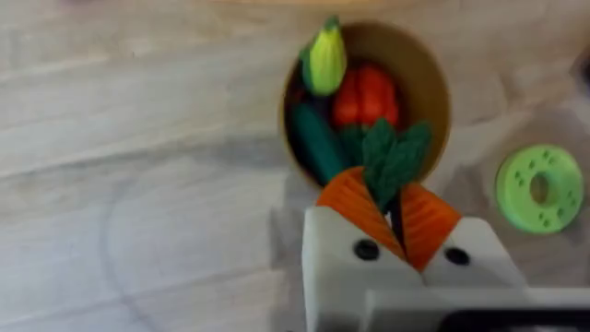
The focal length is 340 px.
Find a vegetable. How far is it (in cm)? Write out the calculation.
Location: (365, 102)
Opposite edges: (364, 65), (365, 124)
Size in pixels = sqrt((365 - 364)^2 + (124 - 65)^2) = 59 px
Physical size ≈ 5.6 cm
Distance from the camera = focal length * physical size / size in pixels = 340 * 5.6 / 59 = 32.3 cm
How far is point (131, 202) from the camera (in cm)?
34.2
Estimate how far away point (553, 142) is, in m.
0.378
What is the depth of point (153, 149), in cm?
34.7
